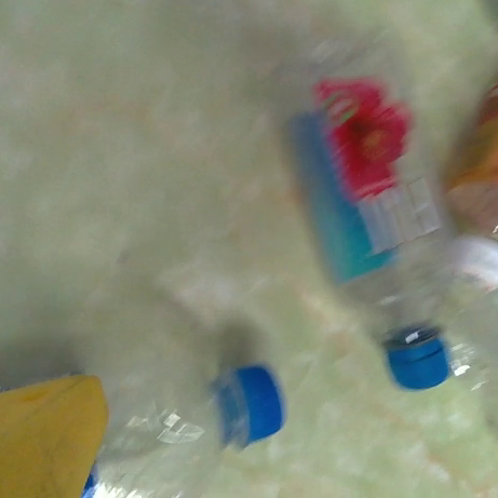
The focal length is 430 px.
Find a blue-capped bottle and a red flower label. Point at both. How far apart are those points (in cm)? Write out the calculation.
Blue-capped bottle: at (364, 170), depth ≈ 17.4 cm
Red flower label: at (368, 126), depth ≈ 17.6 cm
Difference across the image ≈ 1.8 cm
Depth difference = 17.6 - 17.4 = 0.2 cm
Total distance = √(difference across the image² + depth difference²) = √(1.8² + 0.2²) = 1.8 cm
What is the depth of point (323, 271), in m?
0.222
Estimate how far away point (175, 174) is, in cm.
19.5
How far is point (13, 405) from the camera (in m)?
0.072
